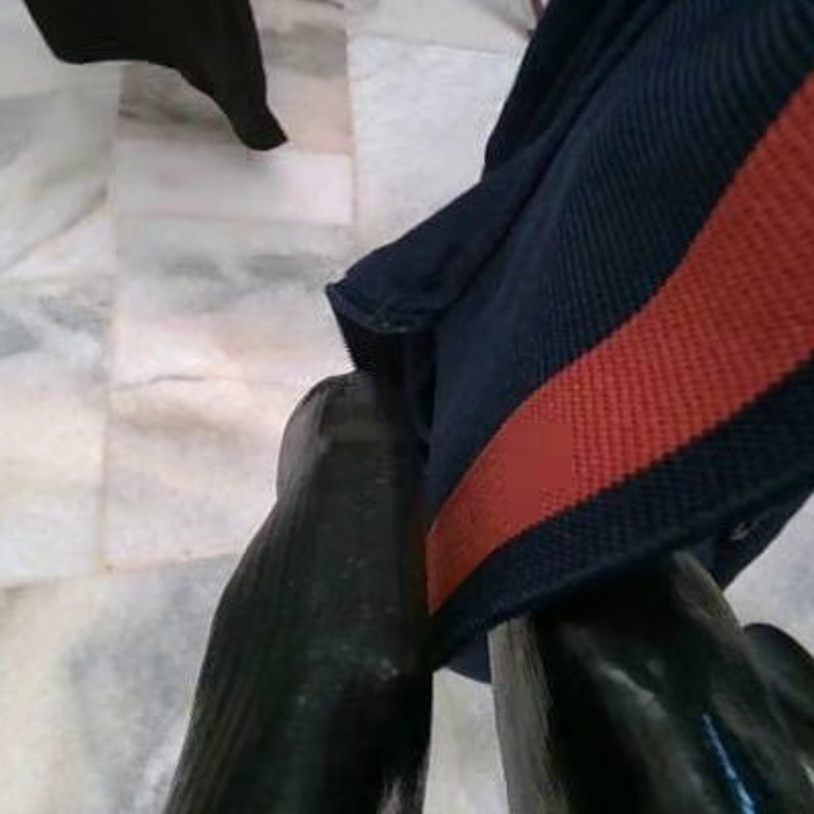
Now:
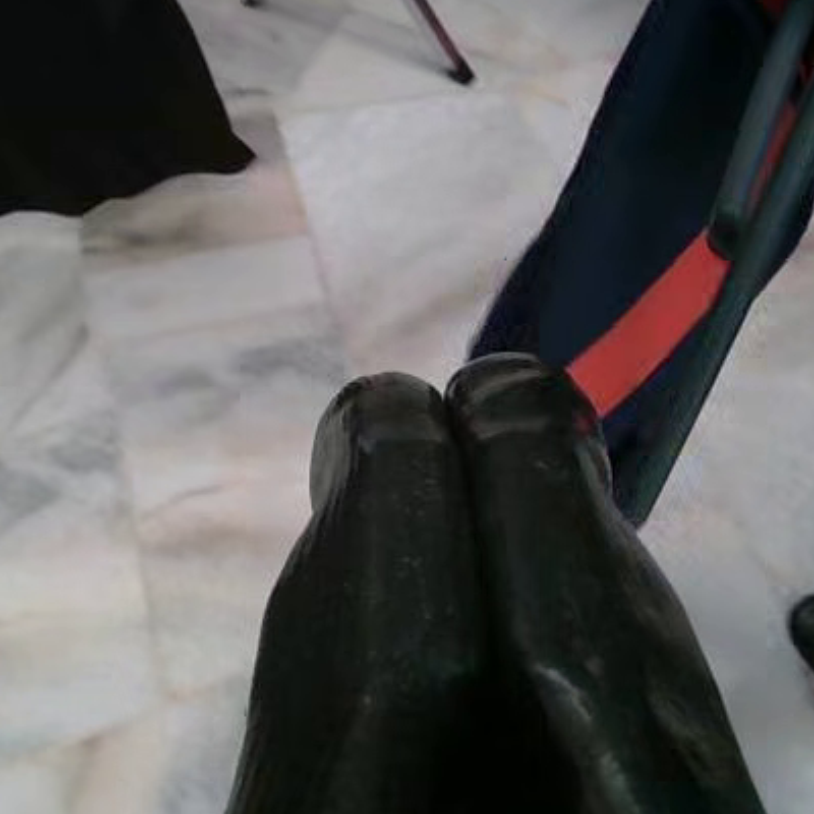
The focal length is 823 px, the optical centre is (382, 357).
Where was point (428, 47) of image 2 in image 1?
[517, 4]
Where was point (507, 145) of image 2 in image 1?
hidden
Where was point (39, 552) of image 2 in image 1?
[6, 396]
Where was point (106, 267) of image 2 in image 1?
[139, 136]
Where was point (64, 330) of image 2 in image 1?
[82, 186]
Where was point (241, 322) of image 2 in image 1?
[262, 223]
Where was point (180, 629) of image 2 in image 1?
[129, 505]
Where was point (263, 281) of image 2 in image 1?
[294, 189]
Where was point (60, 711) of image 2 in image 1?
out of view
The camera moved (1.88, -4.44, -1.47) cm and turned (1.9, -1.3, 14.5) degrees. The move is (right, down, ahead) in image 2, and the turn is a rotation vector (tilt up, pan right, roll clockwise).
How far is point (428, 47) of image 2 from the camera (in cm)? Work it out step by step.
Match in image 1: (517, 4)
Lens distortion: small
With the camera's turn undone = (517, 4) rotated by (-1.9, 1.3, -14.5) degrees = (446, 10)
Shift in y = 10 - 47 = -37 px
Pixels from centre = 10 - 357 = -347 px
Depth = (focal length * move down - pixels from centre * move ahead) / shift = (823 * (-4.44) - (-347) * (-1.47)) / (-37) = (-3654.12 - 510.09) / (-37) = -4164.21 / (-37) = 112.5 cm
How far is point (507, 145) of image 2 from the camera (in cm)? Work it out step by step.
Match in image 1: hidden, so can't triangulate
Depth by eye ≈ 103.7 cm
